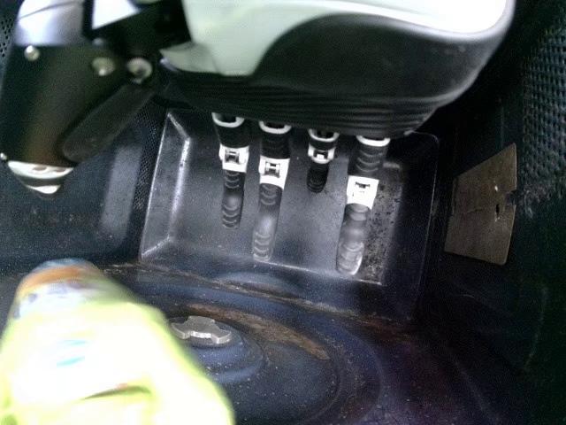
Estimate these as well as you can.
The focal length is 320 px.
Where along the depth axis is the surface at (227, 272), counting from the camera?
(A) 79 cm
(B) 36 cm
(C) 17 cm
B
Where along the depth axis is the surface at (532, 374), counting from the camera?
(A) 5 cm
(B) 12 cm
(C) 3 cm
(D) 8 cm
D
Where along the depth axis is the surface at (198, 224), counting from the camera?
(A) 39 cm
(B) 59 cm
A
